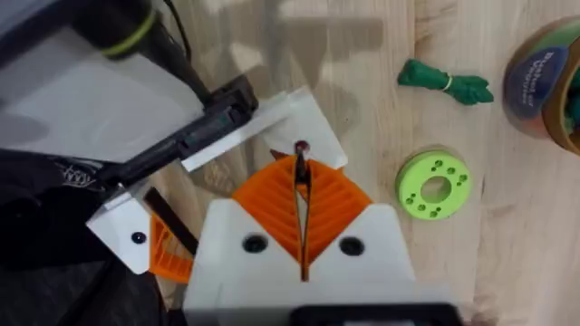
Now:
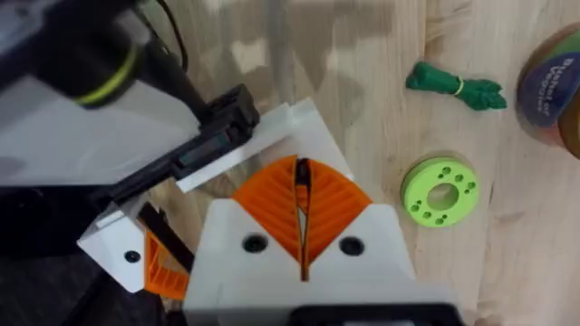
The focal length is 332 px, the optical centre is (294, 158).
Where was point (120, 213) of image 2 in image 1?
[128, 195]
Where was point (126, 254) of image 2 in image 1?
[133, 236]
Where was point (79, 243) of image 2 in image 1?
[88, 224]
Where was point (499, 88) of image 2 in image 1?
[486, 83]
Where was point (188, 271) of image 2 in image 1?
[191, 256]
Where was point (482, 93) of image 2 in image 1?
[470, 88]
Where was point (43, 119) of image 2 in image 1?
[70, 83]
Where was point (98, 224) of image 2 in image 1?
[106, 205]
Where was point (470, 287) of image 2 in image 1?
[466, 281]
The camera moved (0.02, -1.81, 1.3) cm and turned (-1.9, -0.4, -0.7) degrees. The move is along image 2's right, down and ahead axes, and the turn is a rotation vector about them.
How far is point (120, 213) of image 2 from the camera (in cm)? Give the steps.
Match in image 1: (128, 195)
Lens distortion: small
Corrected for the turn = (128, 195) rotated by (1.9, 0.4, 0.7) degrees = (131, 182)
Disparity in y = 182 - 213 = -31 px
Pixels from centre = 182 - 158 = 24 px
Depth = (focal length · move down - pixels from centre · move ahead) / disparity = (332 · (-1.81) - 24 · 1.3) / (-31) = (-600.92 - 31.2) / (-31) = -632.12 / (-31) = 20.4 cm
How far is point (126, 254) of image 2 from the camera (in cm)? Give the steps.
Match in image 1: (133, 236)
Lens distortion: small
Corrected for the turn = (133, 236) rotated by (1.9, 0.4, 0.7) degrees = (136, 222)
Disparity in y = 222 - 254 = -32 px
Pixels from centre = 222 - 158 = 64 px
Depth = (focal length · move down - pixels from centre · move ahead) / disparity = (332 · (-1.81) - 64 · 1.3) / (-32) = (-600.92 - 83.2) / (-32) = -684.12 / (-32) = 21.4 cm
